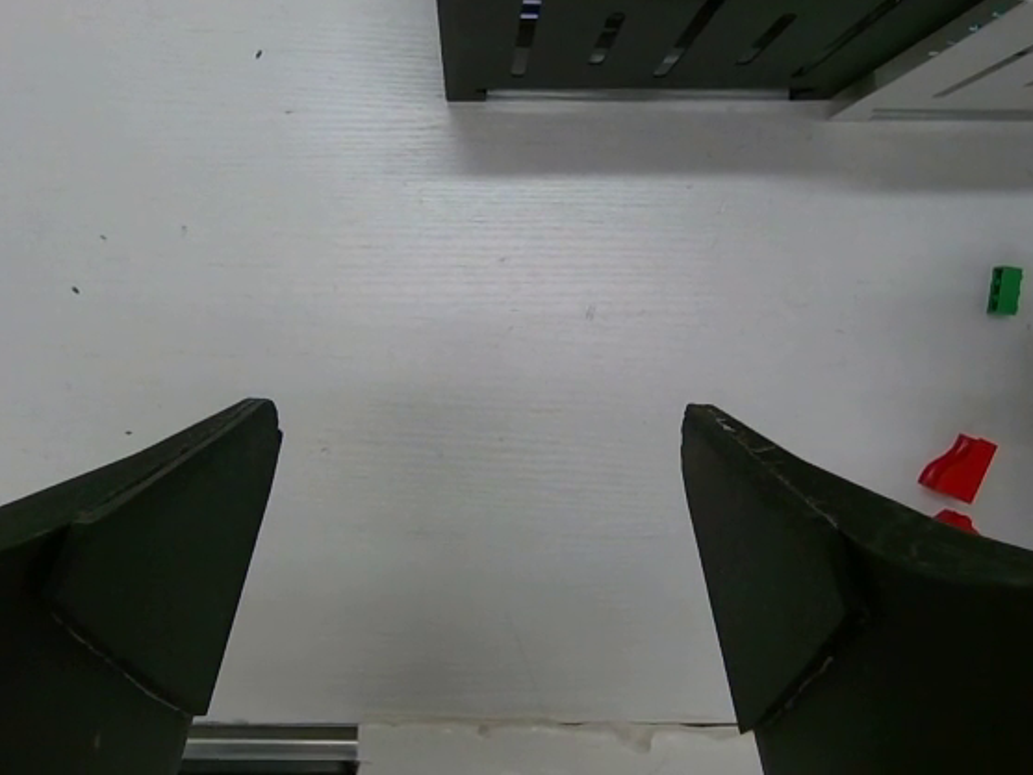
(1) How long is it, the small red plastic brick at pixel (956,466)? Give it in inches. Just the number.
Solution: 1.3
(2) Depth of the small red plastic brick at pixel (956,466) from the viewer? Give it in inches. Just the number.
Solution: 13.8
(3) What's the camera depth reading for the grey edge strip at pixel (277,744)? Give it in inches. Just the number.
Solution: 13.7
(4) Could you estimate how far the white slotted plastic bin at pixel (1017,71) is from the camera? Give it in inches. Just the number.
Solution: 11.7
